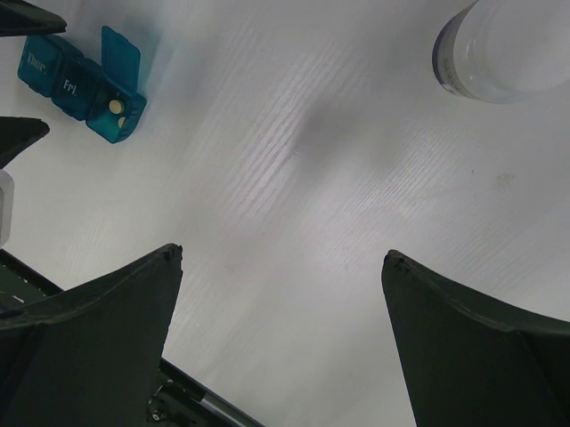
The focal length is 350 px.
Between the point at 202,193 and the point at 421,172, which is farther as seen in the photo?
the point at 202,193

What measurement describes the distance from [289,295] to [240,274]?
4.5 centimetres

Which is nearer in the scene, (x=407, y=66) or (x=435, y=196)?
(x=407, y=66)

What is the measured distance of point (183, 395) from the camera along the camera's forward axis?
37.2cm

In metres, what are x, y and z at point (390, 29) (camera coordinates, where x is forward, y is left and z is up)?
(0.213, -0.064, 0.113)

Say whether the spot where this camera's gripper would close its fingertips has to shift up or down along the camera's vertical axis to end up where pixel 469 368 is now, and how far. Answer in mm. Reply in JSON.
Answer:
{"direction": "down", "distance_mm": 17}

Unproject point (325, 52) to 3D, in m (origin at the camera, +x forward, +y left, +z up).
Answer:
(0.225, -0.025, 0.104)

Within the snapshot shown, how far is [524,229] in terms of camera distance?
24.0 centimetres

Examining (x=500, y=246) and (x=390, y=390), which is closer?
(x=500, y=246)

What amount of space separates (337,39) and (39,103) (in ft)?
0.797

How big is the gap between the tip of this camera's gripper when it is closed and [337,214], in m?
0.123

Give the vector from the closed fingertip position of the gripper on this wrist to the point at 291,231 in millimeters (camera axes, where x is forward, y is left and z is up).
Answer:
(127, -7, 3)

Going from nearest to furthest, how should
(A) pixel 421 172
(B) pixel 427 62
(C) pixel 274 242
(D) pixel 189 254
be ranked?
1. (B) pixel 427 62
2. (A) pixel 421 172
3. (C) pixel 274 242
4. (D) pixel 189 254

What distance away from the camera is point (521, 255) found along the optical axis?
0.247 meters

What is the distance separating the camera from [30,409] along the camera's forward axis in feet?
0.220

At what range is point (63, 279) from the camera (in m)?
0.348

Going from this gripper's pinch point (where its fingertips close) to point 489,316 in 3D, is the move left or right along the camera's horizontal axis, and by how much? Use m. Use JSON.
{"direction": "right", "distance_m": 0.048}

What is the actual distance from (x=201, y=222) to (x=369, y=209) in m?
0.136

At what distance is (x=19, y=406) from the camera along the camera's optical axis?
6.4 centimetres

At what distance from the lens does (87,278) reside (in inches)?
13.41

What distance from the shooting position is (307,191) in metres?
0.262

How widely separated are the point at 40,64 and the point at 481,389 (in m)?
0.312

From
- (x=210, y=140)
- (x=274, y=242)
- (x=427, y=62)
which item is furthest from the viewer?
(x=274, y=242)

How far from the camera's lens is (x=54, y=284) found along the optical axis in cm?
35.4

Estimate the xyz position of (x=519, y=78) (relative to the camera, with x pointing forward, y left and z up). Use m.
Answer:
(0.136, -0.092, 0.053)

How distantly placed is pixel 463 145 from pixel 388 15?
95 mm

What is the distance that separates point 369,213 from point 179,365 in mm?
253
